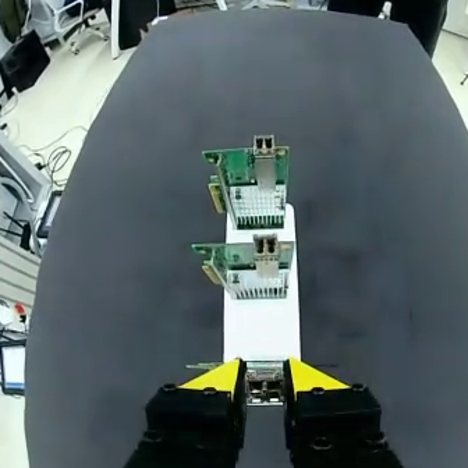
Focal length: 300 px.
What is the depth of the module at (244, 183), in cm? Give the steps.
True size ~ 6.6 cm
Opposite edges: (209, 183), (286, 183)
Size in pixels = 286 - 209 = 77 px
Depth = focal length * true size / size in pixels = 300 * 6.6 / 77 = 25.7 cm
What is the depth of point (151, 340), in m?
0.30
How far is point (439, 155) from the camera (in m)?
0.38
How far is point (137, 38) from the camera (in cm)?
167.0
